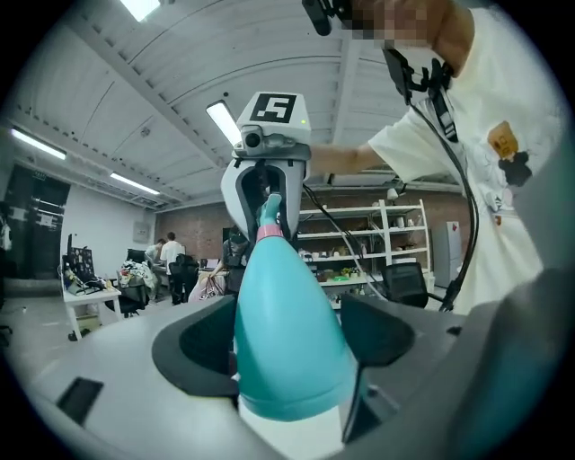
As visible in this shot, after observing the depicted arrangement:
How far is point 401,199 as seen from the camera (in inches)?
103.96

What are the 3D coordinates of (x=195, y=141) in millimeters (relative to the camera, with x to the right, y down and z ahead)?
(-1376, -1356, 1617)

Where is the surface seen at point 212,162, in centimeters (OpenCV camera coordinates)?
(-131.0, -122.1, 209.9)

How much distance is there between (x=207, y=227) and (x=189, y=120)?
2656 mm

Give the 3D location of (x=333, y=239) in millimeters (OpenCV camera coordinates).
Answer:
(1030, 193, 2838)

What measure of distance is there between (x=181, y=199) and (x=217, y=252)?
2081 mm

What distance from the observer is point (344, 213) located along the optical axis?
2567mm

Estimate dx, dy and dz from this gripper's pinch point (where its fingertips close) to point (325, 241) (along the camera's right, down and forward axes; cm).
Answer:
(84.5, 17.8, 274.5)

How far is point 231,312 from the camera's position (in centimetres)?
7.3

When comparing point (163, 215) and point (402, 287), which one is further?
point (163, 215)

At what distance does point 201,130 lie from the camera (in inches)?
63.04

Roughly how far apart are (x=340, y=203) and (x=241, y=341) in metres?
3.33

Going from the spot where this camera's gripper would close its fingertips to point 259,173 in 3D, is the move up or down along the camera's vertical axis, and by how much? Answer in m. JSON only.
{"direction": "up", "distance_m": 0.126}

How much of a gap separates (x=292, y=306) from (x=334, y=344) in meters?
0.03

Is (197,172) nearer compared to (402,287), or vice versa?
(402,287)

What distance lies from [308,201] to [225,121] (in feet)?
7.66

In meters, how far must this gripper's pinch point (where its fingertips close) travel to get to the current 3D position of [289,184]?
0.11

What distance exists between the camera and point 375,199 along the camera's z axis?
294.2cm

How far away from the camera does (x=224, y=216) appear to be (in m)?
3.42

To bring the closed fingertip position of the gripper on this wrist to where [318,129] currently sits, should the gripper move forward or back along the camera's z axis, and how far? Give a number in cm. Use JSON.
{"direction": "forward", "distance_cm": 169.1}

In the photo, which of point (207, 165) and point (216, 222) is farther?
point (216, 222)

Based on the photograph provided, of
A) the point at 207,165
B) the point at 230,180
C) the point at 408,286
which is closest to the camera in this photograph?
the point at 230,180

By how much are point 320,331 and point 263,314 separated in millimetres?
33

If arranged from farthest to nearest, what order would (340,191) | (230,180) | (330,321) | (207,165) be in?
1. (340,191)
2. (207,165)
3. (230,180)
4. (330,321)

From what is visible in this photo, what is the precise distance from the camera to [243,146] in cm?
14.8

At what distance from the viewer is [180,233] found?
3.52m

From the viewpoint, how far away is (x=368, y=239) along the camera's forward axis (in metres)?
2.59
